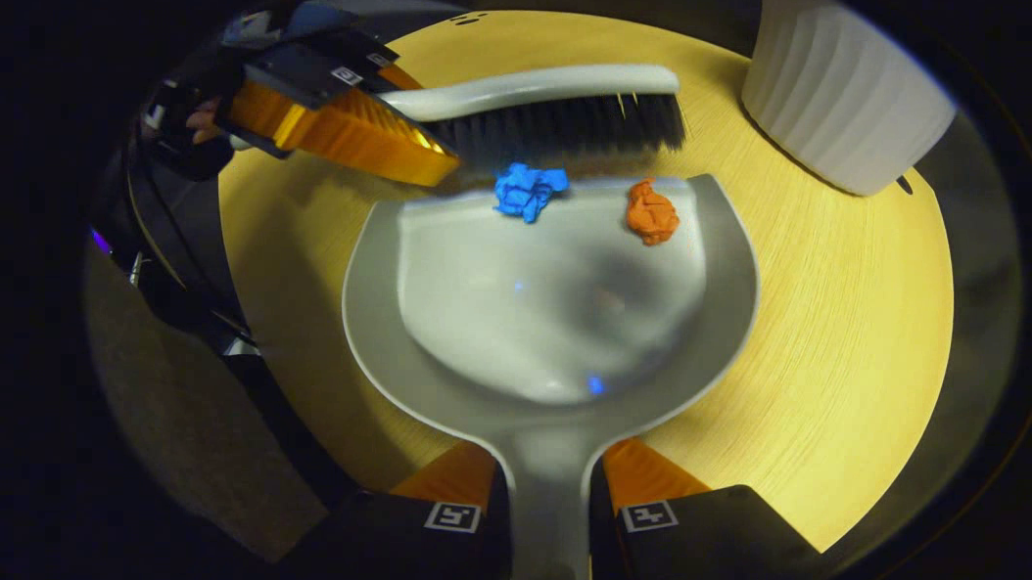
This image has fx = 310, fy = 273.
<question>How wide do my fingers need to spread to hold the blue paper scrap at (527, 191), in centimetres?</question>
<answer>3.7 cm</answer>
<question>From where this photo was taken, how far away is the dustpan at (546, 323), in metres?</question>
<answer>0.173 m</answer>
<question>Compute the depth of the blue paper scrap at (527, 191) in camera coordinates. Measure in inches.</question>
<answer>6.8 in</answer>
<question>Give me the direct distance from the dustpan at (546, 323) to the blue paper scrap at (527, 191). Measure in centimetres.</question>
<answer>8.6 cm</answer>
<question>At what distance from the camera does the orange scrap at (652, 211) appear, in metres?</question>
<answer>0.168 m</answer>
